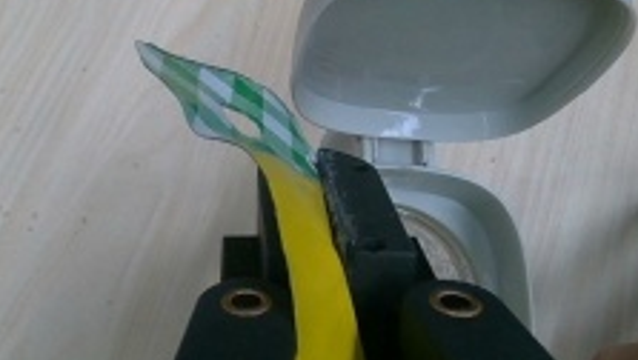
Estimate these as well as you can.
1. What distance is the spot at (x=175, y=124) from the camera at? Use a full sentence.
The camera sees the spot at (x=175, y=124) at a depth of 29.2cm.
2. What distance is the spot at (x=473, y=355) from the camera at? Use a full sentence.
The camera sees the spot at (x=473, y=355) at a depth of 6.5cm.
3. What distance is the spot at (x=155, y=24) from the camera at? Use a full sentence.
The camera sees the spot at (x=155, y=24) at a depth of 30.6cm.
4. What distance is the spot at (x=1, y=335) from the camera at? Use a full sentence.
The camera sees the spot at (x=1, y=335) at a depth of 25.0cm.
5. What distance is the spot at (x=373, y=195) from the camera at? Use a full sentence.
The camera sees the spot at (x=373, y=195) at a depth of 10.4cm.
